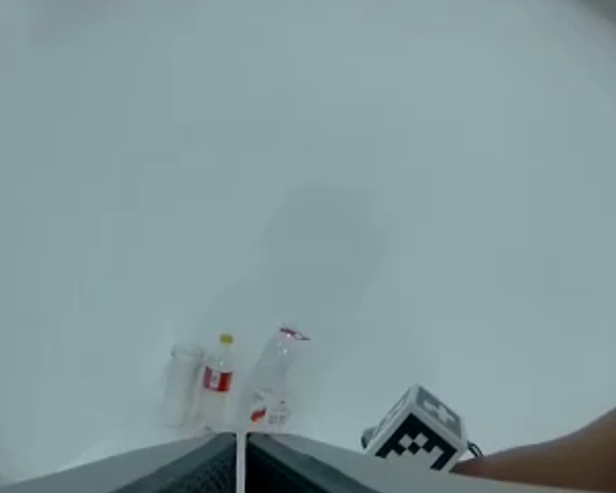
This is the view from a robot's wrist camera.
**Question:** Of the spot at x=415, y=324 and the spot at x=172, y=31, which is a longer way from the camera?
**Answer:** the spot at x=172, y=31

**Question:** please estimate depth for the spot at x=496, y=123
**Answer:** 84.2 centimetres

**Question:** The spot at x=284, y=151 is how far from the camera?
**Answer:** 77.1 centimetres

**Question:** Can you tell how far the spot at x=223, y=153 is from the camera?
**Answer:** 75.9 centimetres

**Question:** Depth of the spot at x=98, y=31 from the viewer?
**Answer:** 83.3 centimetres

